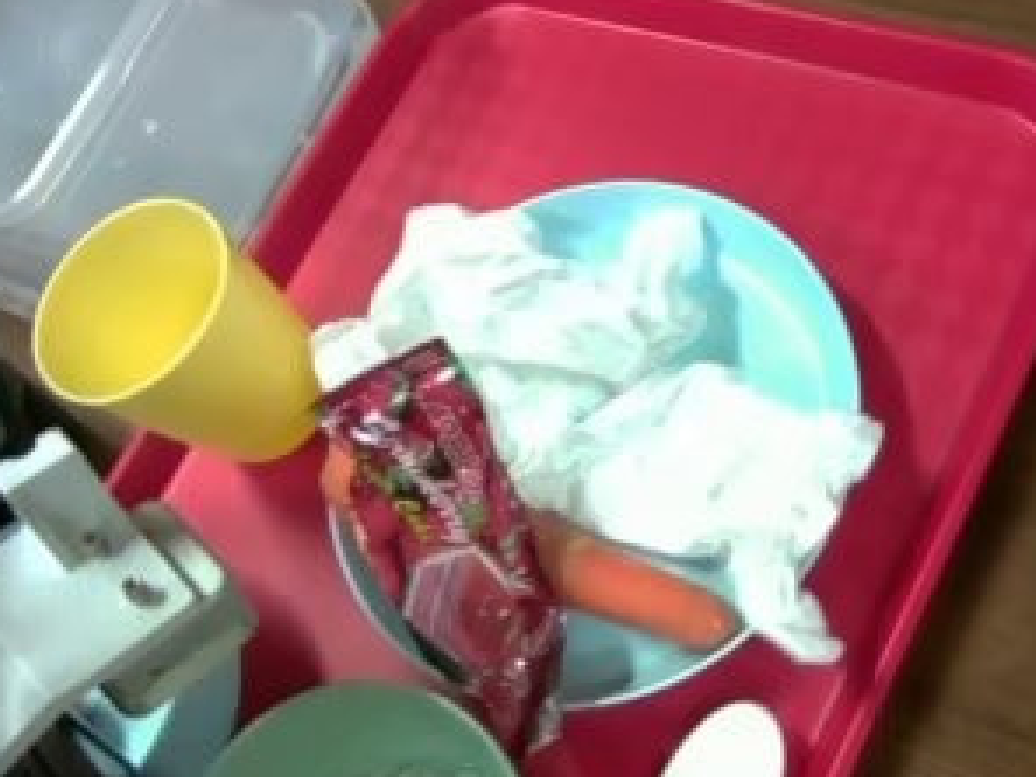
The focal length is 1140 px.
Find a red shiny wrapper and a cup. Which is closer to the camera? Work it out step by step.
Red shiny wrapper: at (446, 533), depth ≈ 35.1 cm
Cup: at (141, 271), depth ≈ 40.1 cm
Compare the depths: 35.1 < 40.1
Answer: red shiny wrapper
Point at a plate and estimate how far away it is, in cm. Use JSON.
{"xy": [778, 337], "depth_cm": 36.8}
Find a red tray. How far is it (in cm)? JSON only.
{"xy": [911, 145], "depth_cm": 39.6}
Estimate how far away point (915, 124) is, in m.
0.399
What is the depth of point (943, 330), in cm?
36.8
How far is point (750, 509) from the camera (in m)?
0.330
